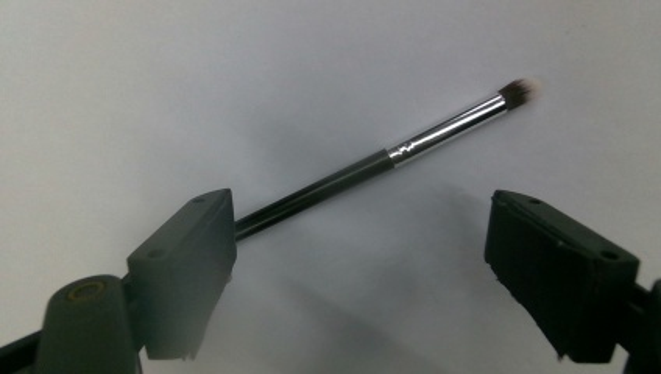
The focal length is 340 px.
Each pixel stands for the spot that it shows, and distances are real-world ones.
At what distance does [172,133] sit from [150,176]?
20 mm

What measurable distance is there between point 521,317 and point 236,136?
124 mm

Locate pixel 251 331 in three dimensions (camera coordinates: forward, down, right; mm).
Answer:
(136, 58, -31)

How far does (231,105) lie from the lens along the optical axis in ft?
0.406

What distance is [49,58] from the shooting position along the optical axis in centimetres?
12.9

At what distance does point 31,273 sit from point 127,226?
5.1 cm

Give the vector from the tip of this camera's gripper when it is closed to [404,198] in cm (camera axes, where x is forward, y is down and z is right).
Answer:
(0.9, -0.2, 1.8)

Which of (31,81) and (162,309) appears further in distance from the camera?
(31,81)

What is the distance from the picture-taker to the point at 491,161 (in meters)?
0.117

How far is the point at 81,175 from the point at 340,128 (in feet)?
0.346

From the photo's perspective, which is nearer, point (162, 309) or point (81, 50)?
point (162, 309)

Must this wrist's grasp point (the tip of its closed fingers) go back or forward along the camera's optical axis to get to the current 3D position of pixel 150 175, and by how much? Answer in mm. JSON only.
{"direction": "forward", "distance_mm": 19}

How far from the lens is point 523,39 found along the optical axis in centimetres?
11.0

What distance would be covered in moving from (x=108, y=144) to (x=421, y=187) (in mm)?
121

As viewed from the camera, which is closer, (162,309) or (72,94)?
(162,309)

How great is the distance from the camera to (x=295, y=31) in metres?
0.118

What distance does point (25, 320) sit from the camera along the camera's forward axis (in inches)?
5.83

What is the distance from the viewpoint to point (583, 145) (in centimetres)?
11.3

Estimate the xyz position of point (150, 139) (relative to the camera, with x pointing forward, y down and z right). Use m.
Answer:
(0.129, -0.018, -0.069)

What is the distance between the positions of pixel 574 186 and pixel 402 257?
0.207 feet

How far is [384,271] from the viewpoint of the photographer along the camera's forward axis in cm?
12.6

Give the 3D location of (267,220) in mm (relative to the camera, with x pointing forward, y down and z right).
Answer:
(125, 13, -23)

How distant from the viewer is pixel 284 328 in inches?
5.28

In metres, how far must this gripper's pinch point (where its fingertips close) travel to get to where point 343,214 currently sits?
0.014

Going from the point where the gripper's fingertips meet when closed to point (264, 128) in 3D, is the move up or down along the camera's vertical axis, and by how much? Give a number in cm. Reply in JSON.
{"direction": "up", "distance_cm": 2.8}
